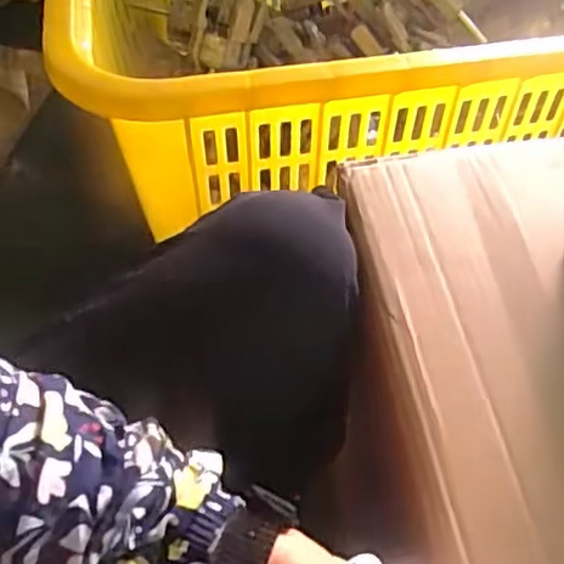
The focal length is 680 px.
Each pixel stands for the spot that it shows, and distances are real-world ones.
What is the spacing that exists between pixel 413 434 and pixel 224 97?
0.28 metres

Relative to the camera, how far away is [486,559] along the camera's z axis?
0.38m

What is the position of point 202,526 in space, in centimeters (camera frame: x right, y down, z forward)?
(-2.8, 9.2, 29.4)

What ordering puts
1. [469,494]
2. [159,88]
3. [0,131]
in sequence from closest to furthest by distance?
[469,494]
[159,88]
[0,131]

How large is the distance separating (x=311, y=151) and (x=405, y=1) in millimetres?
397

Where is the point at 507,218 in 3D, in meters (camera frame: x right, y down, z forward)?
(0.155, -0.043, 0.450)

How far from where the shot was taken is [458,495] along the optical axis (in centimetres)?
39.0

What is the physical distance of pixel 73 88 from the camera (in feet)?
1.72

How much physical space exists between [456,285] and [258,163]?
263 mm

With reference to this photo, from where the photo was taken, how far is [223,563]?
29.1cm

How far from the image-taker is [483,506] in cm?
38.4

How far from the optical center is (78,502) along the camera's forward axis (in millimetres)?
292

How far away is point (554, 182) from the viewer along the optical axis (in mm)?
456

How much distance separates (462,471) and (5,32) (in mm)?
1079

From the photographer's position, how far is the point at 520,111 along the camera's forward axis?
0.64m

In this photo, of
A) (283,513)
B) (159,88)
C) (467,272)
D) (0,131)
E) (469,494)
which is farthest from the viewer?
(0,131)

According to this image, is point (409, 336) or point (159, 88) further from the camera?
point (159, 88)

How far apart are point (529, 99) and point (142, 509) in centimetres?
52.2

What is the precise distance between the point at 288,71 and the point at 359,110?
98 mm

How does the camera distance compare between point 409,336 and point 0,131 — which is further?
point 0,131

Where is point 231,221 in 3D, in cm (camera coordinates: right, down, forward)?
(-2.9, -3.9, 42.7)

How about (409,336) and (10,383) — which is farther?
(409,336)

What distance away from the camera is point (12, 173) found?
954 millimetres
